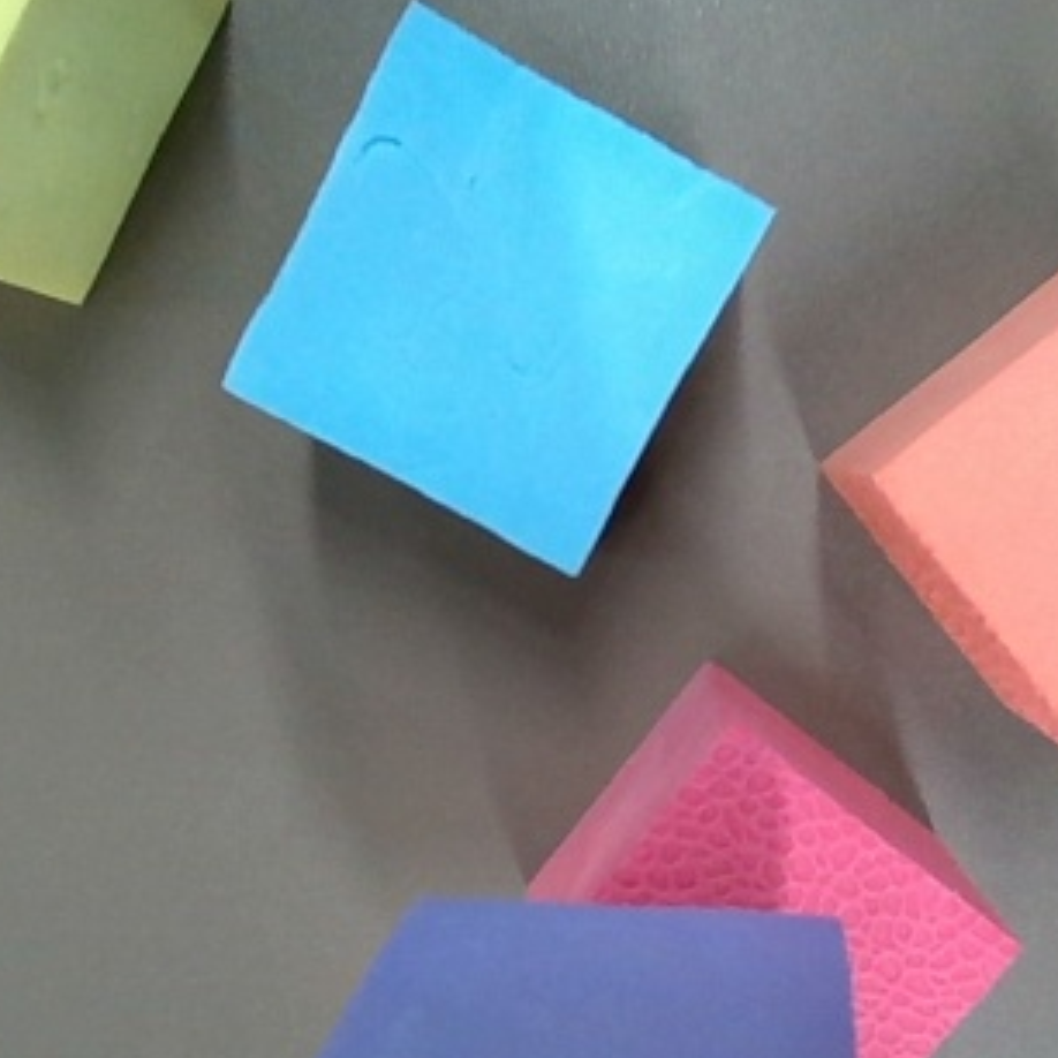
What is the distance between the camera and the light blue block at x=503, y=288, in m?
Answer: About 0.193 m.
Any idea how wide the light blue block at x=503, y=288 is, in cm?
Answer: About 5.7 cm.
